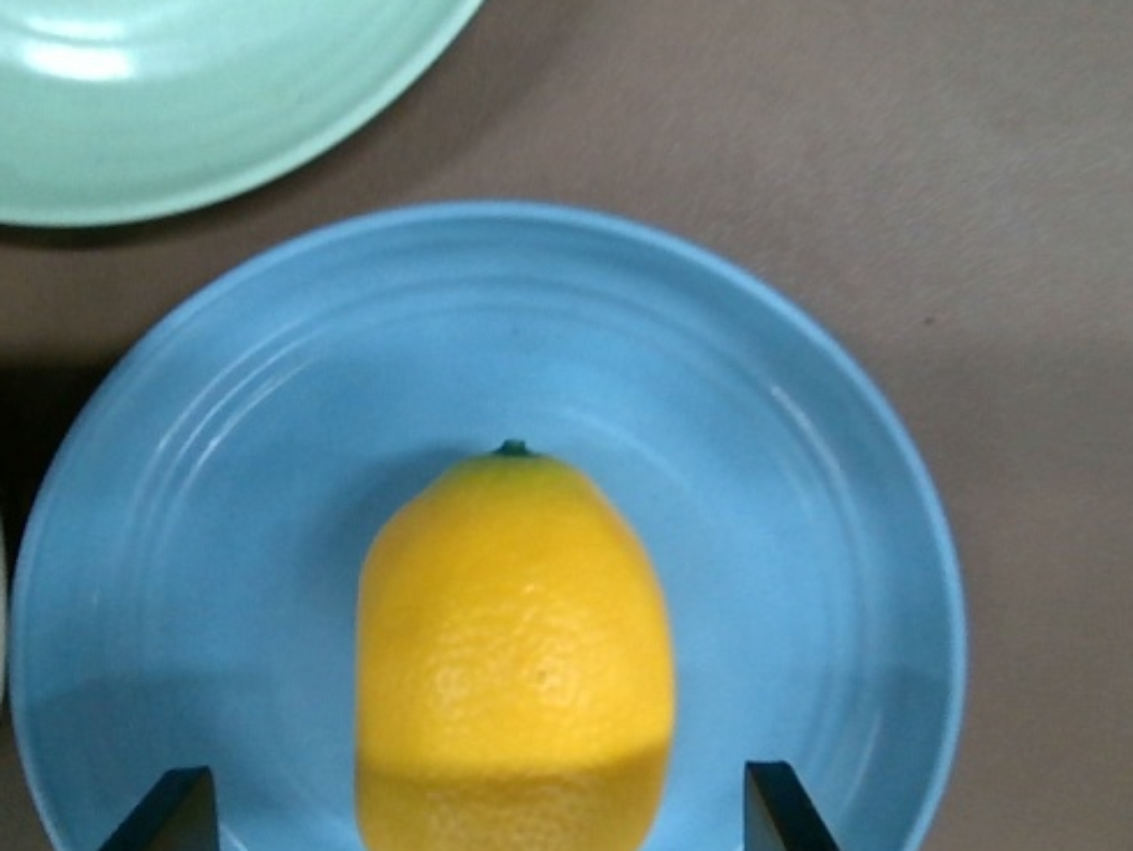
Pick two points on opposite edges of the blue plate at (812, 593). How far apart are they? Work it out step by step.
Physical size ≈ 19.8 cm
Opposite edges: (15, 604), (963, 604)
Apparent size = 963 - 15 = 948 px
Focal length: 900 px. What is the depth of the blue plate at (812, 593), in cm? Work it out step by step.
Depth = focal length · physical size / apparent size = 900 · 19.8 / 948 = 18.8 cm
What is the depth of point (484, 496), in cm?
16.4
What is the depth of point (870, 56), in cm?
18.7
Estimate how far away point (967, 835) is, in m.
0.22
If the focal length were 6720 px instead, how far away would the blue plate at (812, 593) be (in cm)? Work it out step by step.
Depth = focal length · physical size / apparent size = 6720 · 19.8 / 948 = 140.4 cm
